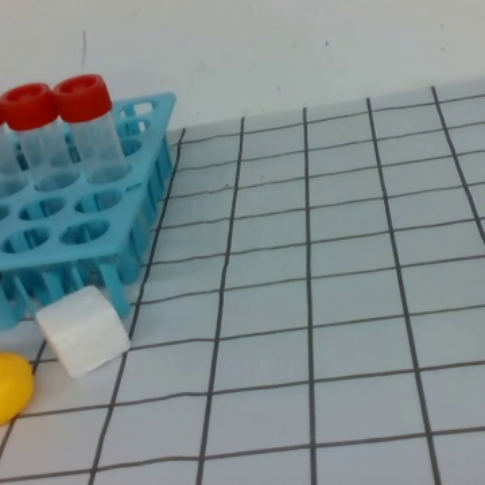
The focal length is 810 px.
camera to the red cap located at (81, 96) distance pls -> Around 0.371 m.
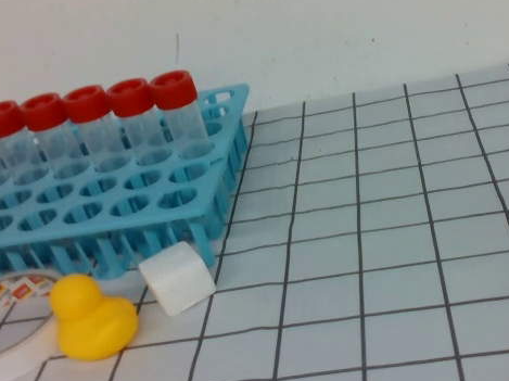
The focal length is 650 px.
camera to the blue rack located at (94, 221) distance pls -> Around 0.353 m.
